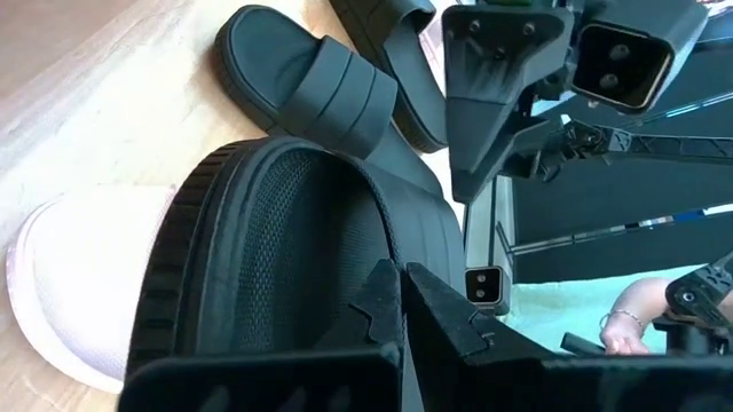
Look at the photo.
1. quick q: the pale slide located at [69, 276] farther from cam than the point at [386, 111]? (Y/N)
N
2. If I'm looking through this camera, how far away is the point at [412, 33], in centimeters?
In camera coordinates, the point at [412, 33] has a depth of 41.3 centimeters.
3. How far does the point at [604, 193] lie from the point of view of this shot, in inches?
The point at [604, 193] sits 102.2 inches from the camera.
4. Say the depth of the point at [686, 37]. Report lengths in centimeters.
The point at [686, 37] sits 17.9 centimeters from the camera.
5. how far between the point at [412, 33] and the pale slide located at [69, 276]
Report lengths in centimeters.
In the real scene, the point at [412, 33] and the pale slide located at [69, 276] are separated by 38.4 centimeters, point to point.
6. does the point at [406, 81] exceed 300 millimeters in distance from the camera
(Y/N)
Y
